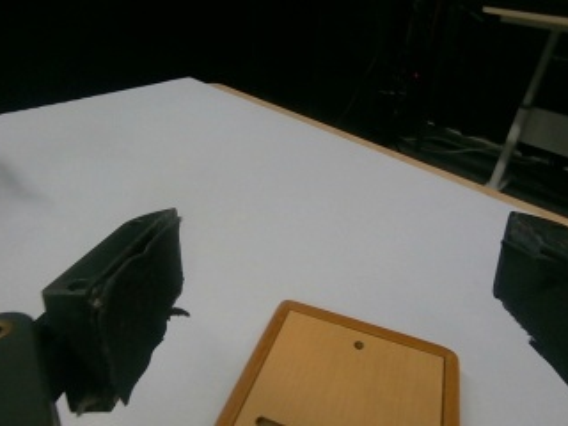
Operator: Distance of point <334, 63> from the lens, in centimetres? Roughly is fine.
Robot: Roughly 158 centimetres
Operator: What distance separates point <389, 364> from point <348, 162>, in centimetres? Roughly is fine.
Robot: Roughly 31 centimetres
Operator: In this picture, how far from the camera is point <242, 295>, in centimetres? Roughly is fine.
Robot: Roughly 30 centimetres
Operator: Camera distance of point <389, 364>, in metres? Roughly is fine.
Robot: Roughly 0.23 metres
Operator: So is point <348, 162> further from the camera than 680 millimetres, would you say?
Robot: No
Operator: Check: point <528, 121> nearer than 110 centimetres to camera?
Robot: No
